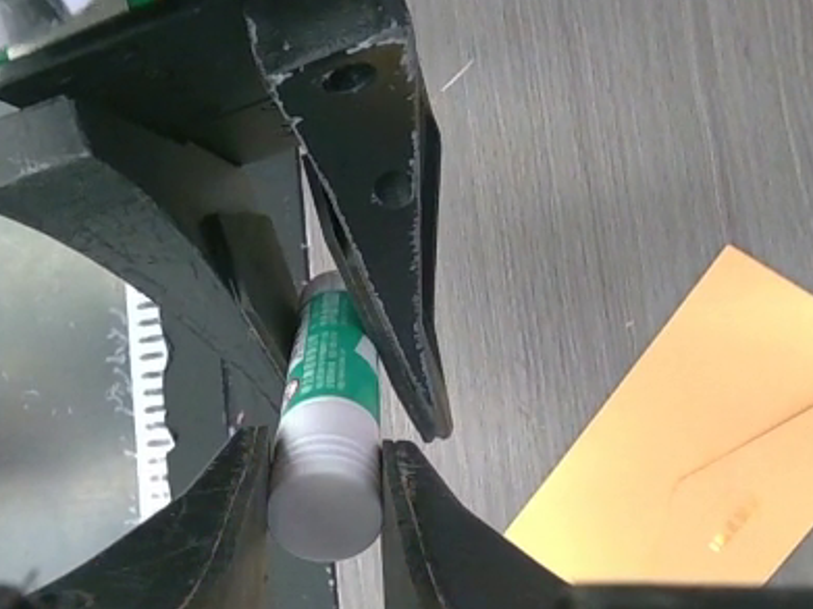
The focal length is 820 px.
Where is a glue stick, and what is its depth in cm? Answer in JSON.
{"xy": [325, 499], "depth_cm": 13.2}
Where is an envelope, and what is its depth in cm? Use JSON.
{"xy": [759, 402], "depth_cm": 39.0}
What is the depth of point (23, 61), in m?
0.11
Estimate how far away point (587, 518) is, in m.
0.42
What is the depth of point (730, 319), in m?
0.40
